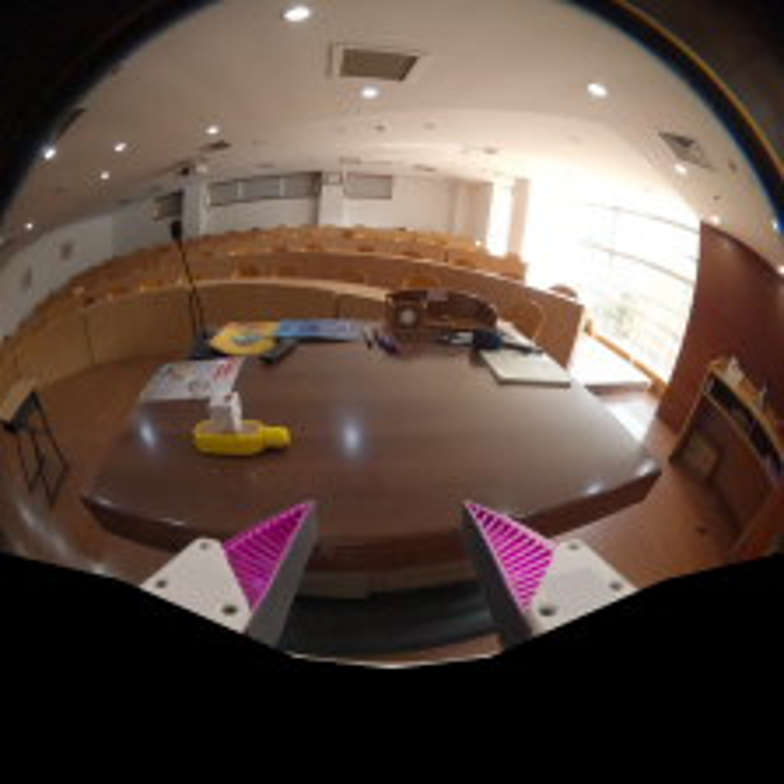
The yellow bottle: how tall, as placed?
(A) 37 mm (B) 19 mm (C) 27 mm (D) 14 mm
(A) 37 mm
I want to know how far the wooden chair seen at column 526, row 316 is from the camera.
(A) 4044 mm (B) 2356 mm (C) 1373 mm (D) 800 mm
(B) 2356 mm
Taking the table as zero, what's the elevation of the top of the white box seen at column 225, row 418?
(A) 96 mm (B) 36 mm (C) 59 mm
(A) 96 mm
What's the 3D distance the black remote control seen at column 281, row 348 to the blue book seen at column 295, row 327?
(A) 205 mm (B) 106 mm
(A) 205 mm
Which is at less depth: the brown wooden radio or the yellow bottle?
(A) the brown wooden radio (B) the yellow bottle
(B) the yellow bottle
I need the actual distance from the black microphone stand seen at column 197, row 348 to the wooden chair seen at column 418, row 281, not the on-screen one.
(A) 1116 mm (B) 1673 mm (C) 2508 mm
(C) 2508 mm
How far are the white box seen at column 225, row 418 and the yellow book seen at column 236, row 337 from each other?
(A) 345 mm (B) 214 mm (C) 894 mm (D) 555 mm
(D) 555 mm
